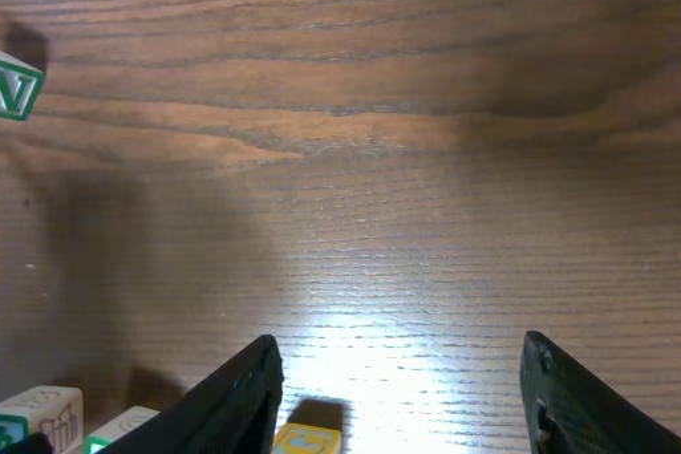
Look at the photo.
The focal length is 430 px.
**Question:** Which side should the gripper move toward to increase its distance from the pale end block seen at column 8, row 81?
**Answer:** right

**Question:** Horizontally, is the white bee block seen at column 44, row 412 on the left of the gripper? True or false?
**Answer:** True

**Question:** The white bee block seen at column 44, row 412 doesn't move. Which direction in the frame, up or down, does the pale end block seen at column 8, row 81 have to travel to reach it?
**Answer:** down

